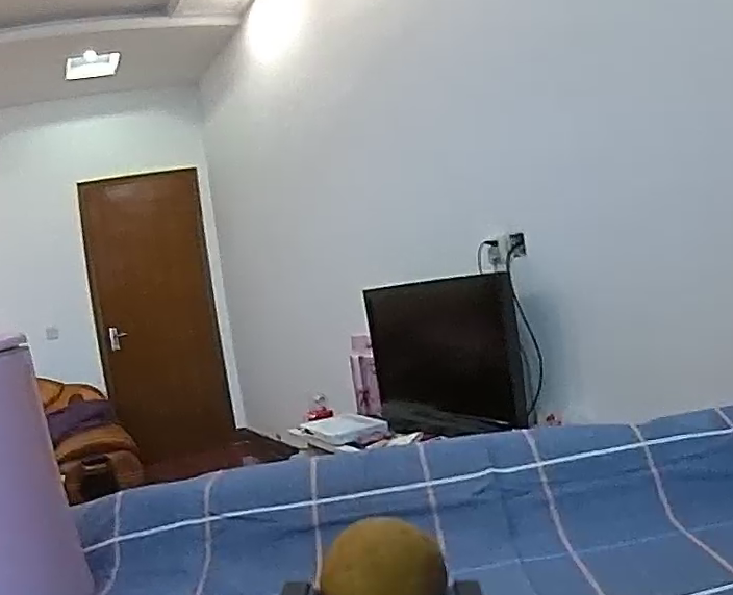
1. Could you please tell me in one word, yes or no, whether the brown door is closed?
Yes
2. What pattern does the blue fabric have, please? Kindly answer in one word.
Checked
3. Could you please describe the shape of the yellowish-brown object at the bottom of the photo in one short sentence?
It is round.
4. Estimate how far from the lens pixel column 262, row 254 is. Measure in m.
3.69
